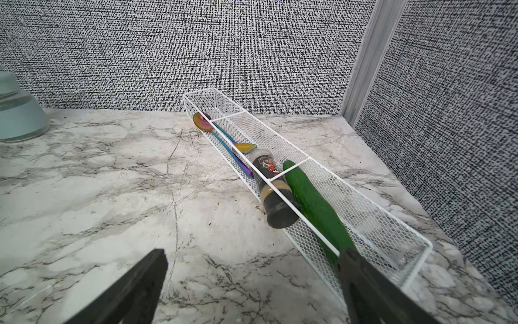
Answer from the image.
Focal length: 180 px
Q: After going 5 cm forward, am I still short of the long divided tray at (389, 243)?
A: Yes
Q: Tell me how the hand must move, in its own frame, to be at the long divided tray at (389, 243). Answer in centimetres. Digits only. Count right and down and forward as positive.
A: [15.6, 8.7, 8.3]
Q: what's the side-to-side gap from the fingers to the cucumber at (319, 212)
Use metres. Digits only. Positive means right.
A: 0.075
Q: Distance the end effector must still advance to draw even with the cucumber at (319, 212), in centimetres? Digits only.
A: 9.7
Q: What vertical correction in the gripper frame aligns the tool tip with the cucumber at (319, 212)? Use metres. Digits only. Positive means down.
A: 0.056
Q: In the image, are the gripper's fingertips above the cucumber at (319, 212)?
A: No
